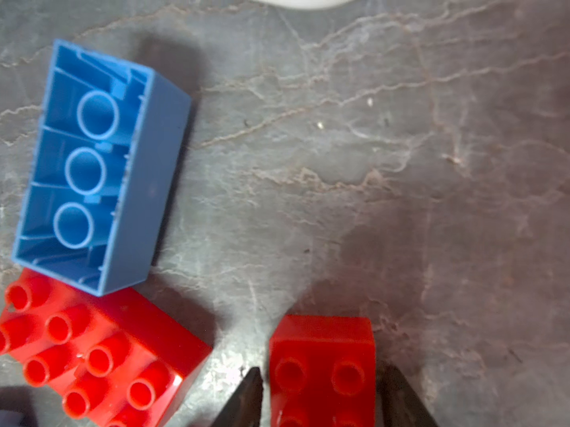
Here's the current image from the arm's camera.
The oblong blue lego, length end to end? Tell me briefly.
At full length, the oblong blue lego measures close to 2.5 inches.

